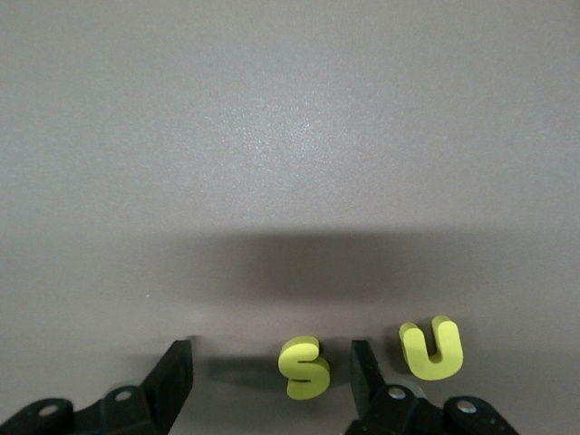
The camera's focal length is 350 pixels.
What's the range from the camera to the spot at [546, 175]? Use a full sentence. The camera is separated from the spot at [546, 175] by 147 mm.
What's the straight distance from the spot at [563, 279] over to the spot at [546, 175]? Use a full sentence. The distance from the spot at [563, 279] to the spot at [546, 175] is 45 mm.
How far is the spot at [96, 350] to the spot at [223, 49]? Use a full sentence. As the crow flies, the spot at [96, 350] to the spot at [223, 49] is 147 mm.
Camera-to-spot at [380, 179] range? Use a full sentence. The range from the camera to the spot at [380, 179] is 150 mm.
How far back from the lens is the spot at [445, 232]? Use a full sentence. Along the camera's viewing axis, the spot at [445, 232] is 150 mm out.
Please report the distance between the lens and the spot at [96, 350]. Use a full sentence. Along the camera's viewing axis, the spot at [96, 350] is 160 mm out.
